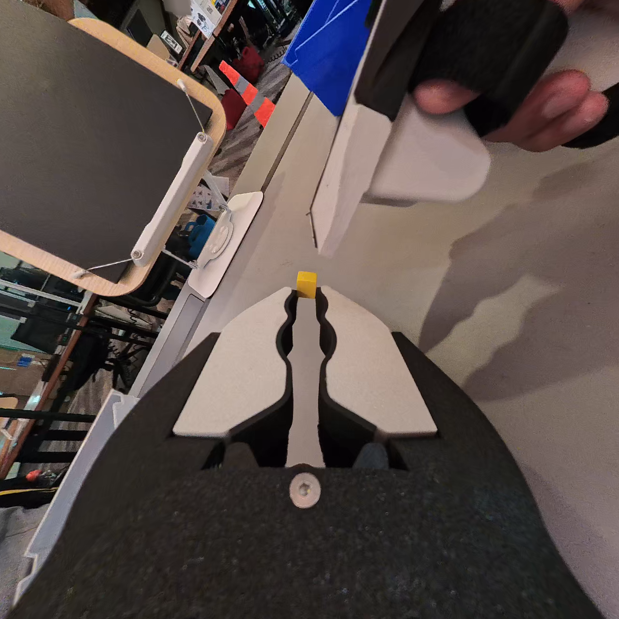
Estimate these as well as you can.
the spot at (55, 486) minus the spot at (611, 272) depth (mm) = 862
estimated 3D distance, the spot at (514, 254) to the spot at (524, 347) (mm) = 63
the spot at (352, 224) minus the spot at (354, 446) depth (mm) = 217
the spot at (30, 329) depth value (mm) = 2432
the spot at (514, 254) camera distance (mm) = 170
